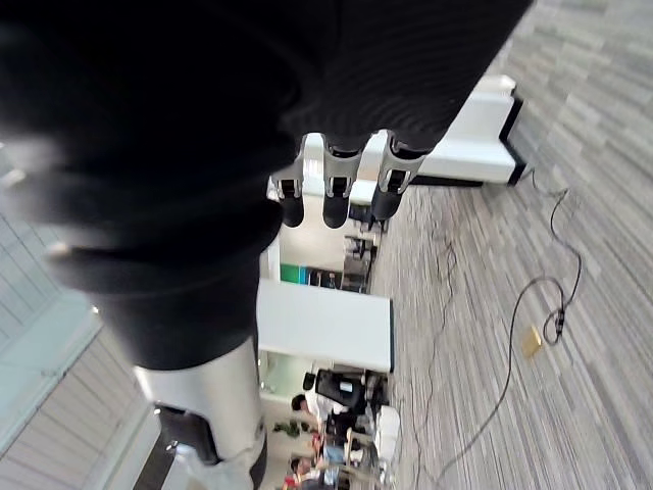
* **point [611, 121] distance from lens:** 0.965m
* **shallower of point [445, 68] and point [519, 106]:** point [445, 68]
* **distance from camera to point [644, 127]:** 0.837m
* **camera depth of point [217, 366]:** 0.147m
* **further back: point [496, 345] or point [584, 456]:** point [496, 345]
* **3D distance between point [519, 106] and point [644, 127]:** 0.889m
